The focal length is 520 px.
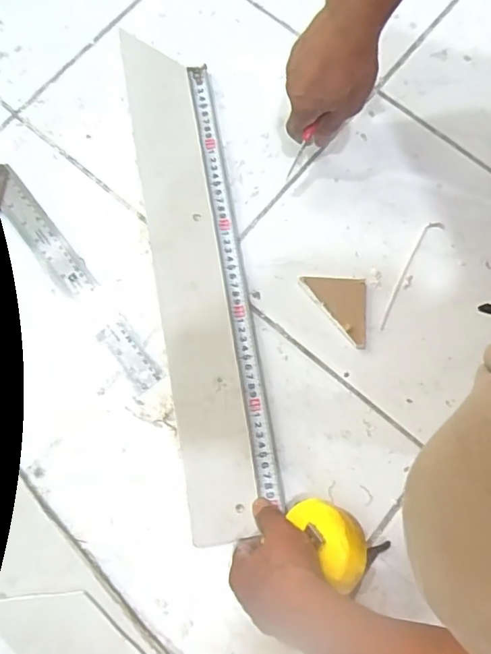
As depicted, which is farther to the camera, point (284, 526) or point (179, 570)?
point (179, 570)

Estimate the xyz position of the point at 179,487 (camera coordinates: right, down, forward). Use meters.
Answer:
(-0.065, 0.158, 0.517)

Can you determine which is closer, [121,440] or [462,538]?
[462,538]

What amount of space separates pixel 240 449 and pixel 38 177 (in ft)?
1.209

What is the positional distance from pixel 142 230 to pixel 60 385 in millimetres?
187

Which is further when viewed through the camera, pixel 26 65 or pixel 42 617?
pixel 26 65

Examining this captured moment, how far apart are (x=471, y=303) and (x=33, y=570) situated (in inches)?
19.84

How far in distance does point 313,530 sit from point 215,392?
16.0 centimetres

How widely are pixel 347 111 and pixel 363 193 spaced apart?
0.348 feet

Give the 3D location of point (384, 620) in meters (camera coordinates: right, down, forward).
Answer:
(0.090, 0.191, 0.340)

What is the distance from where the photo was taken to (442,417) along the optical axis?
0.530 metres

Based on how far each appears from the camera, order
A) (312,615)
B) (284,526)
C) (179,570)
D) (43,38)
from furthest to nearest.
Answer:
(43,38), (179,570), (284,526), (312,615)

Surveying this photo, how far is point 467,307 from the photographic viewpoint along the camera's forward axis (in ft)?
1.824

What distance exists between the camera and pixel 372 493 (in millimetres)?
513

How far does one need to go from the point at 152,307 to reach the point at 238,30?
35.6cm

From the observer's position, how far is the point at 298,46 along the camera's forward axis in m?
0.492

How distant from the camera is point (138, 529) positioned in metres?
0.505

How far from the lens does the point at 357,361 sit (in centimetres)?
54.5

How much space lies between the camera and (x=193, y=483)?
50.5cm

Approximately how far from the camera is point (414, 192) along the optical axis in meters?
0.583

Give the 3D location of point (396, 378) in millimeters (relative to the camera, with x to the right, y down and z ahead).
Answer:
(156, 53, 541)

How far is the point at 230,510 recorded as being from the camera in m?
0.502

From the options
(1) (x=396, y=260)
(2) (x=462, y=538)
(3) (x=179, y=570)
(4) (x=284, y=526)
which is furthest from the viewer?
(1) (x=396, y=260)
